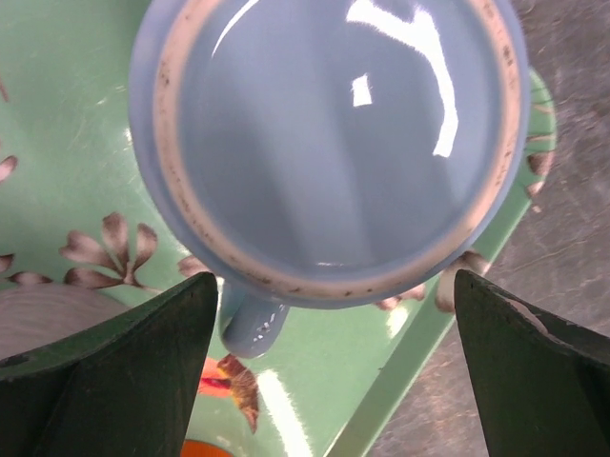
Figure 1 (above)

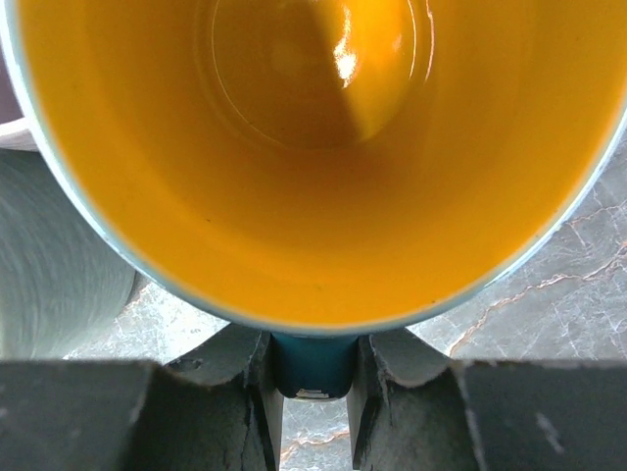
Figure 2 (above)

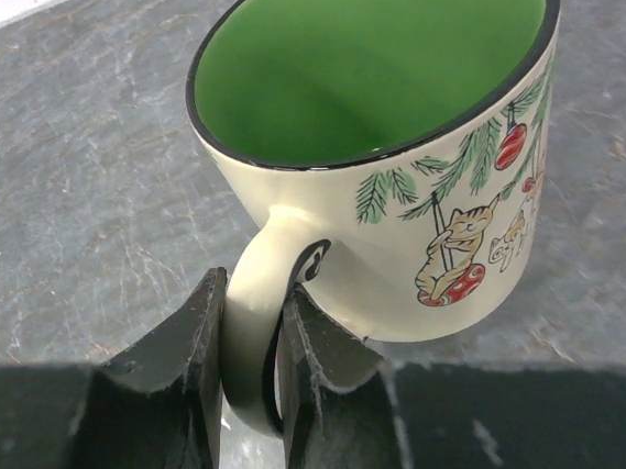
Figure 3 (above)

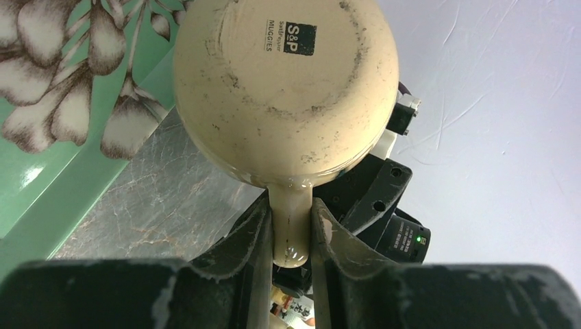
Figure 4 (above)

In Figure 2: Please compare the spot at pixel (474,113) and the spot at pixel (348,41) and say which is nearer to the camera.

The spot at pixel (474,113), it seems.

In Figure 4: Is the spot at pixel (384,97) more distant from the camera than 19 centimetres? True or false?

False

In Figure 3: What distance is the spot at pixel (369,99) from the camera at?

Maybe 18.4 centimetres.

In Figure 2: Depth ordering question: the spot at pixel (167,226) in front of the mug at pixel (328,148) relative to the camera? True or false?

True

